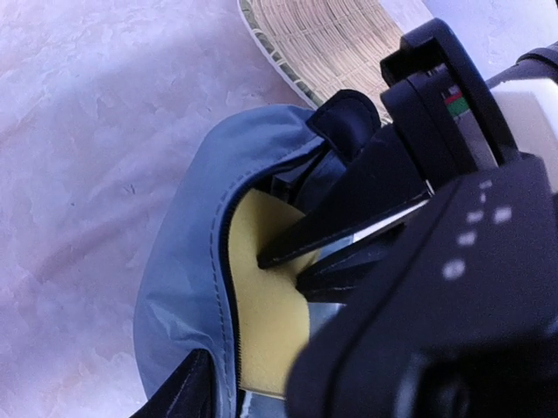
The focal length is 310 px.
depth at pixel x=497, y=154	2.5 in.
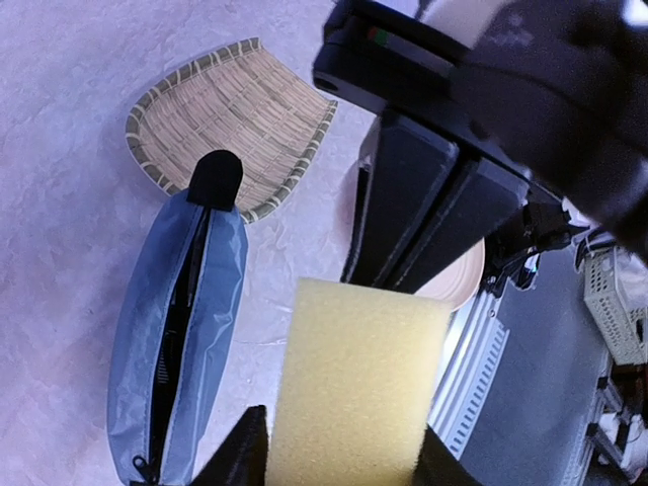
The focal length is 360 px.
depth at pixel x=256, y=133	13.9 in.
